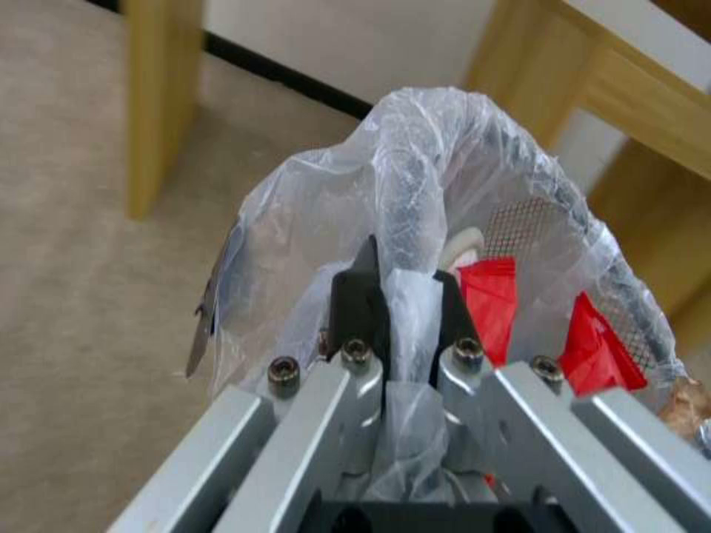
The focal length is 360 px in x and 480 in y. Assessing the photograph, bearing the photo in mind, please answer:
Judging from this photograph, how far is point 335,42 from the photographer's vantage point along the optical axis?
112.1 centimetres

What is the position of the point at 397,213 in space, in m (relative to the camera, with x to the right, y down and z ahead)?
(0.013, -0.013, 0.115)

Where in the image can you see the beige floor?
(81, 260)

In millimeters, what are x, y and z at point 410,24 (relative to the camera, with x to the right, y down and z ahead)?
(167, -559, 1099)

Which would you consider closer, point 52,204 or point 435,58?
point 52,204

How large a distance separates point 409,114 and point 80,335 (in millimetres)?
539

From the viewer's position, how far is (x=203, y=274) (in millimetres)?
631

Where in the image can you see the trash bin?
[444, 186]

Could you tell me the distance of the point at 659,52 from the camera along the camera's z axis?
1.132 metres

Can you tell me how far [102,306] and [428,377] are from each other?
22.39 inches

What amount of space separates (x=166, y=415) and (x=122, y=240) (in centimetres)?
24.9

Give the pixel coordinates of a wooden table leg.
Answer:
(159, 97)

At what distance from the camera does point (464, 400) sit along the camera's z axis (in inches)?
3.62

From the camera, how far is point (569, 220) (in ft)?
0.647

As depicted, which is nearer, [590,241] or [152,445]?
[590,241]

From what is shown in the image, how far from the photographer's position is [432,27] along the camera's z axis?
1.103 meters

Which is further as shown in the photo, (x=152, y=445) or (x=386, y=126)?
(x=152, y=445)

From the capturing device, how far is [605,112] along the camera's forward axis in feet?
2.002

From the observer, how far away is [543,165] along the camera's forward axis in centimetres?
18.5

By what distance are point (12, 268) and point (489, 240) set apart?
621 mm
